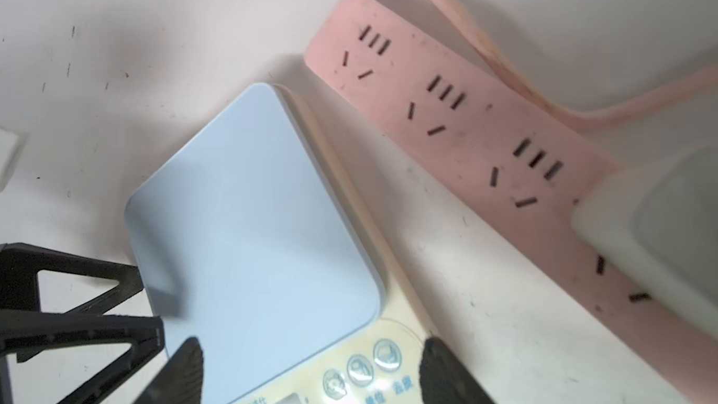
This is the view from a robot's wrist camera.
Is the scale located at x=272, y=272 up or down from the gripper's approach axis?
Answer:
down
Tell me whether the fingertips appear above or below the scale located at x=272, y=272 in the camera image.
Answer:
below
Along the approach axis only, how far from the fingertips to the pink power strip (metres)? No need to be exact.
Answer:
0.06
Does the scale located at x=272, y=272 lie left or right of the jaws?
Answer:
left
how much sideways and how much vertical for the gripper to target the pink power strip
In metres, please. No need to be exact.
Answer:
0.08 to the right, 0.02 up
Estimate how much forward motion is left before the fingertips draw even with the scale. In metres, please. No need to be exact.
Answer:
0.07
